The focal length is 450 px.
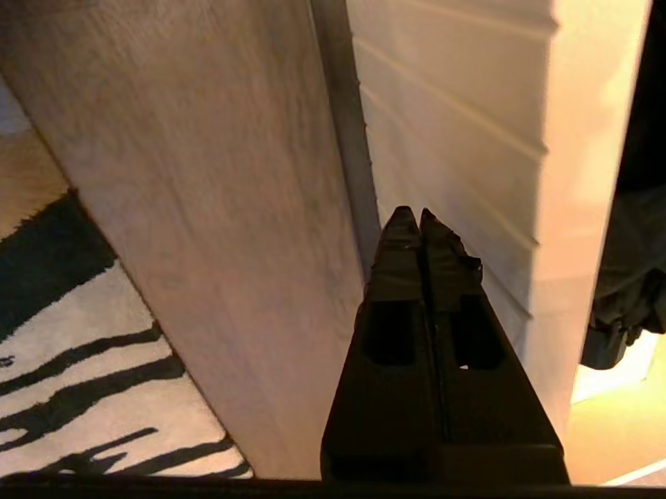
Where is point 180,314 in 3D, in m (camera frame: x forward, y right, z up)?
(0.580, -0.189, -0.082)

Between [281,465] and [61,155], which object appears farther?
[281,465]

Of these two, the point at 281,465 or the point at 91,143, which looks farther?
the point at 281,465

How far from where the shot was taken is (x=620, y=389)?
0.38m

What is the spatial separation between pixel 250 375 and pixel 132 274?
234mm

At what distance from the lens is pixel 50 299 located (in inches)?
20.58

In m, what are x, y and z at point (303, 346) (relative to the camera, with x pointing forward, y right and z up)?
(0.671, -0.042, -0.145)

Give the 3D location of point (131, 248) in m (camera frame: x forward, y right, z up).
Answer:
(0.519, -0.223, 0.001)

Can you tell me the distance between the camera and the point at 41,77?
420 mm

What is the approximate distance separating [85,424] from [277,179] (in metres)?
0.42

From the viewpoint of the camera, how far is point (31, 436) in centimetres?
61.2

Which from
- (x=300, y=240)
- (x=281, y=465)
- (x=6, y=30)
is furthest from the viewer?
(x=281, y=465)

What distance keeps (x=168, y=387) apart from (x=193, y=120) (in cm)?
36.7

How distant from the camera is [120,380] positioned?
604 mm

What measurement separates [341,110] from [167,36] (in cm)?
18.7

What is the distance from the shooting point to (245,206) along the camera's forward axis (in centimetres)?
53.8

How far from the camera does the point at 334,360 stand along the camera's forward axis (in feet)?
2.32

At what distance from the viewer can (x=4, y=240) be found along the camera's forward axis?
478 mm

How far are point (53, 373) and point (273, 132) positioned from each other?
398mm

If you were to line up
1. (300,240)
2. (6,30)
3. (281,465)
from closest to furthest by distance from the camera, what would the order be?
(6,30) → (300,240) → (281,465)

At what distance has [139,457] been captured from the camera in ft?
2.25

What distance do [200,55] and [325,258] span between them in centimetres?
28.1

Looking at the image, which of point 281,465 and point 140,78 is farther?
point 281,465
